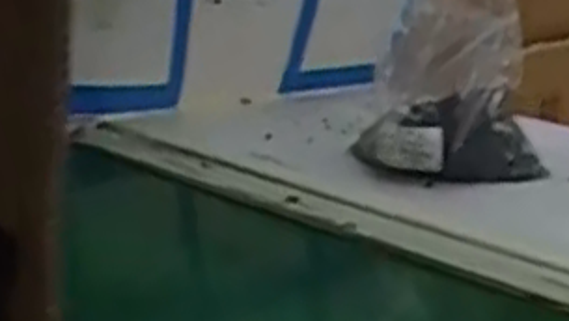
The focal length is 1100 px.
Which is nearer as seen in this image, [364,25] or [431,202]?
[431,202]

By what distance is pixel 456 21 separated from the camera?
31.91 inches

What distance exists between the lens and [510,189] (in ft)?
2.778

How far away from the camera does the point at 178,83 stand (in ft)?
3.299

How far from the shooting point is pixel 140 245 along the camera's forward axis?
3.334ft

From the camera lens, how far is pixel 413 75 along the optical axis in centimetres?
82.5

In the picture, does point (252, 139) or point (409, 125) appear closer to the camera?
point (409, 125)

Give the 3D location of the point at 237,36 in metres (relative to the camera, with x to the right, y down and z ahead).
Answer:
(-0.042, -0.112, 0.988)

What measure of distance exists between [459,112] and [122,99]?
36.1 cm

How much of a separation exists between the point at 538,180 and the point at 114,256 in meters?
0.401

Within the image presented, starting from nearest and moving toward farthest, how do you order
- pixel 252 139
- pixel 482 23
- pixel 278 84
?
1. pixel 482 23
2. pixel 252 139
3. pixel 278 84

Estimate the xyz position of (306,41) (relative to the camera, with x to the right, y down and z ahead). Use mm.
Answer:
(21, -110, 1023)

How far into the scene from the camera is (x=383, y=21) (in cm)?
103.1

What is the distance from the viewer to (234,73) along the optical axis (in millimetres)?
1002

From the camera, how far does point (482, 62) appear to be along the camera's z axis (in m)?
0.805

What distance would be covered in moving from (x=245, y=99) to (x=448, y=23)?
0.279 metres

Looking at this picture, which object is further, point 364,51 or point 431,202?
point 364,51

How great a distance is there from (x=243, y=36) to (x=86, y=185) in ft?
0.638

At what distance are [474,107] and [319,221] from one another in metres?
0.142

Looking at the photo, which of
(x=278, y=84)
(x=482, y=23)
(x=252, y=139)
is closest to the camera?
(x=482, y=23)

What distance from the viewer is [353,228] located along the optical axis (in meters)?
0.788

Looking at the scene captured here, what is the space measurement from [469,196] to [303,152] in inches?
6.66

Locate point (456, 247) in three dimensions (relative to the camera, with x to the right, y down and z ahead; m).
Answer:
(0.115, 0.058, 0.739)
